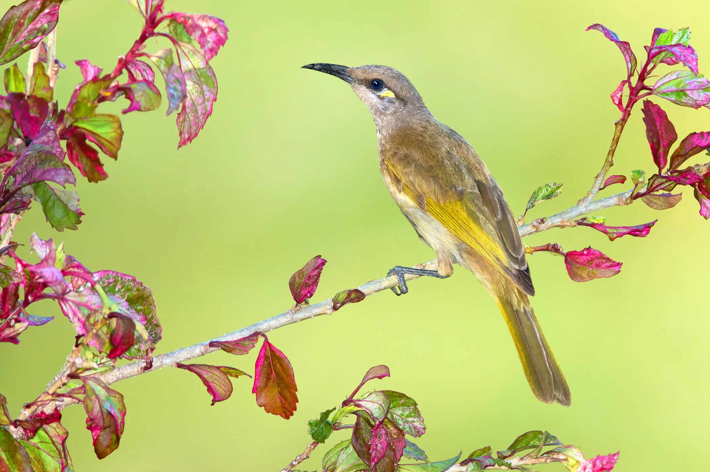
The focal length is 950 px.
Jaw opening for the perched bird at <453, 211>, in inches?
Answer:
2.0 in or so.
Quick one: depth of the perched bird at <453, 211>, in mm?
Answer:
It's roughly 342 mm from the lens.
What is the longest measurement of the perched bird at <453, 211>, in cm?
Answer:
14.5 cm end to end.
